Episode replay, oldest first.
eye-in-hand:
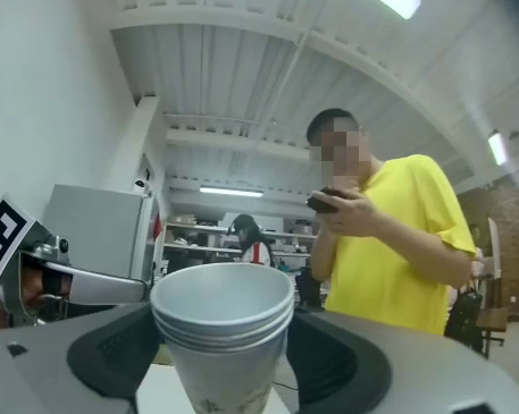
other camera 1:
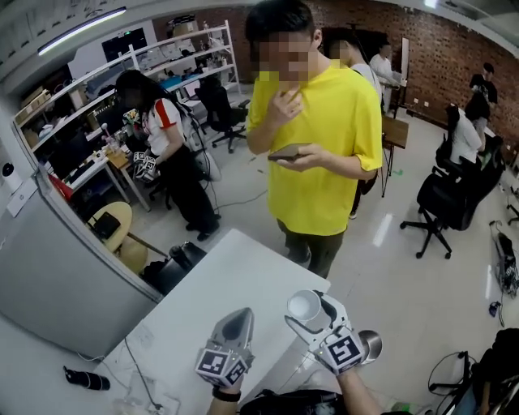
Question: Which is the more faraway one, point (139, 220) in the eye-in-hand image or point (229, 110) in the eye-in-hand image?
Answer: point (229, 110) in the eye-in-hand image

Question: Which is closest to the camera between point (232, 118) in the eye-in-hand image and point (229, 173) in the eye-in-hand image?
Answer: point (232, 118) in the eye-in-hand image

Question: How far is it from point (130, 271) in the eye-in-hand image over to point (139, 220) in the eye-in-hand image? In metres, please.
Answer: 0.24

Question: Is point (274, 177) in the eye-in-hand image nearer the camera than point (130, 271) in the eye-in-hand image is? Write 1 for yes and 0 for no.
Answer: 0

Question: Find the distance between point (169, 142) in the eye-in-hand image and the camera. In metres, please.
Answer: 2.06

